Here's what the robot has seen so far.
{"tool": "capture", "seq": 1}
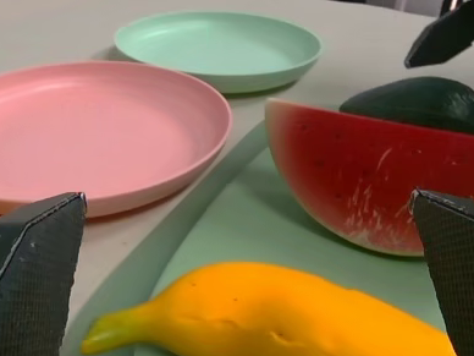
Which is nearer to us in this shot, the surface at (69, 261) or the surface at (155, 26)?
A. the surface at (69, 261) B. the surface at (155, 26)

A. the surface at (69, 261)

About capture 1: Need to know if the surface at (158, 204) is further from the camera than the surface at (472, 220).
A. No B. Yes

B. Yes

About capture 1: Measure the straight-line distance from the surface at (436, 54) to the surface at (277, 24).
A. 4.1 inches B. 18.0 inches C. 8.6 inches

C. 8.6 inches

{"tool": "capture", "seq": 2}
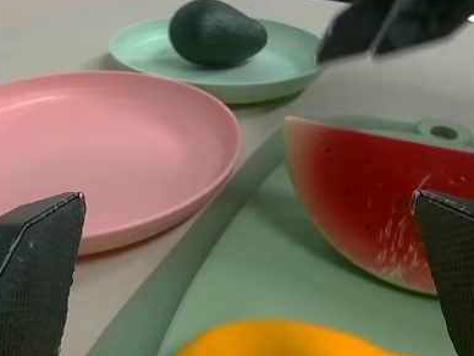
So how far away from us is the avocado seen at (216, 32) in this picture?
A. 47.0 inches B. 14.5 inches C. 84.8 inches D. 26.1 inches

B. 14.5 inches

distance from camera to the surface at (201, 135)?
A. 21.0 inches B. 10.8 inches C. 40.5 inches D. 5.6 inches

B. 10.8 inches

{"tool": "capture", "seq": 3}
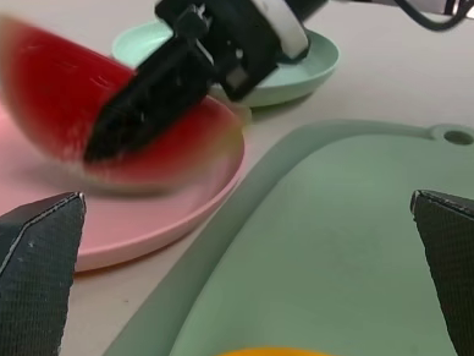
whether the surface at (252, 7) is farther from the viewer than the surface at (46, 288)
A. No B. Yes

B. Yes

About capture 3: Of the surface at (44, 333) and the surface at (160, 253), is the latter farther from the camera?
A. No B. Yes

B. Yes

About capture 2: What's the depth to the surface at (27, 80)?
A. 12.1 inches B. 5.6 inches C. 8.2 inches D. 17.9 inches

A. 12.1 inches

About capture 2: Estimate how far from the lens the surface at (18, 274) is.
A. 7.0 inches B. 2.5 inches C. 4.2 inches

B. 2.5 inches

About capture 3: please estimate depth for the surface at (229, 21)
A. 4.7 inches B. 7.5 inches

B. 7.5 inches

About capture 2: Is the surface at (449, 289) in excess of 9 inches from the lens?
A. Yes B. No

B. No

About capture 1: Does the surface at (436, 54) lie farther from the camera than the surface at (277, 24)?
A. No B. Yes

A. No

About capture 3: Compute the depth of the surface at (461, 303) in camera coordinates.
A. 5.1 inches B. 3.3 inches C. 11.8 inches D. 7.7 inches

B. 3.3 inches

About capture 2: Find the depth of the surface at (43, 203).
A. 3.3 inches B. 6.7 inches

A. 3.3 inches

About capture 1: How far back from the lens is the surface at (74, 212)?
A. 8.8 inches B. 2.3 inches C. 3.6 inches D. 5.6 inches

C. 3.6 inches

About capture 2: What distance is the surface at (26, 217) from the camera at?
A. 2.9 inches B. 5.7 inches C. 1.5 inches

A. 2.9 inches

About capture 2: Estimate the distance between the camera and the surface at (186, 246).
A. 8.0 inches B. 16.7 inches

A. 8.0 inches

